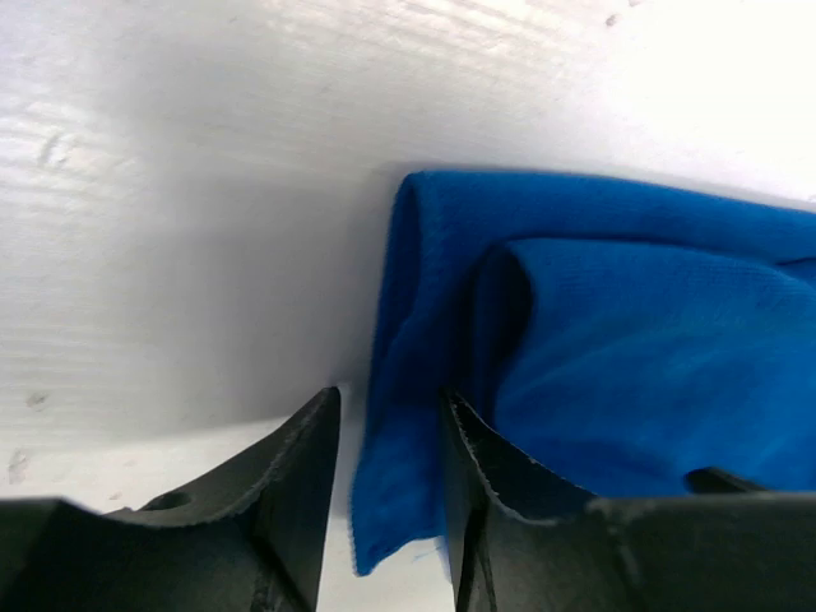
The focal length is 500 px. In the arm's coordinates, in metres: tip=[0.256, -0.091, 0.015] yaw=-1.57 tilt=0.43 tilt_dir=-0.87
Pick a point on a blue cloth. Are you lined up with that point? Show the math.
Blue cloth: pixel (625, 324)
Going straight down, the gripper lands at: (388, 392)
Error right in the picture ≈ 0.075 m
Error up in the picture ≈ 0.014 m
Picture right, in the arm's axes = (cos(yaw), sin(yaw)) = (cos(-1.57), sin(-1.57)) = (0.001, -1.000)
Picture up, in the arm's axes = (-sin(yaw), cos(yaw)) = (1.000, 0.001)
Move = error right · picture right + error up · picture up = 0.075 · (0.001, -1.000) + 0.014 · (1.000, 0.001) = (0.014, -0.075) m
New position = tip + move = (0.256, -0.091) + (0.014, -0.075) = (0.270, -0.166) m
Length of the move = √(0.014² + (-0.075)²) = 0.076 m
Lined up (within 0.02 m)? 0.076 ≥ 0.02, so no
